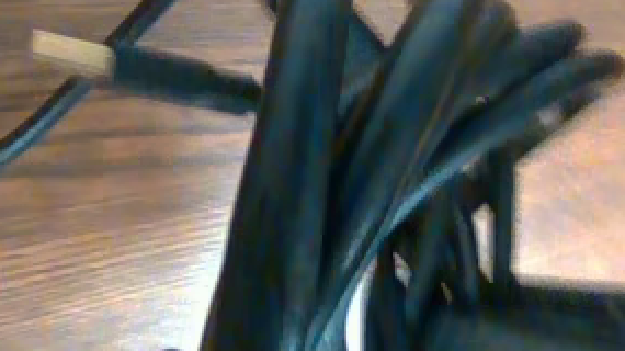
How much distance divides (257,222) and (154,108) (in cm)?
15.8

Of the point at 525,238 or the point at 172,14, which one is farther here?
the point at 525,238

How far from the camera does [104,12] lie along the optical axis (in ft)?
0.683

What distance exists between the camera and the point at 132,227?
0.217 meters

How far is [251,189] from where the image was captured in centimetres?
7.1

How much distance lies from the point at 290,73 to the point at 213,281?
0.557 ft

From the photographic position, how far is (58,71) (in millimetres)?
200

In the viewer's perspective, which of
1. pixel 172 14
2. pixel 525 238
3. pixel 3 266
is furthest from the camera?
pixel 525 238

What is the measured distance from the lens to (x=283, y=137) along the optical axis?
0.071 meters

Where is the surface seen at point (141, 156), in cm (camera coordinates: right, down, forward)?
(-5.3, -0.6, 21.8)

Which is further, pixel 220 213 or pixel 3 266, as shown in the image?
pixel 220 213

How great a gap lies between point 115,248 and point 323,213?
0.508 feet

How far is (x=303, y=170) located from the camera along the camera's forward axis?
7.1 centimetres

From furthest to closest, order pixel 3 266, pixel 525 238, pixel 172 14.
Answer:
pixel 525 238 → pixel 172 14 → pixel 3 266

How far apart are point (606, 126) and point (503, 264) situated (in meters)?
0.238

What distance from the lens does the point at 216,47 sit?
0.762 feet

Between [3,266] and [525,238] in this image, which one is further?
[525,238]

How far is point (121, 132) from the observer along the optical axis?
213mm

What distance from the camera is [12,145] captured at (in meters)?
0.192

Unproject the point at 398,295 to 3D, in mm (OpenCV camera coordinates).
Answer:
(18, 26, 158)

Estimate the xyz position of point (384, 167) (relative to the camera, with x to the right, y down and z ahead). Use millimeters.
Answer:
(8, -1, 78)

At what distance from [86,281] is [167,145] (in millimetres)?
48
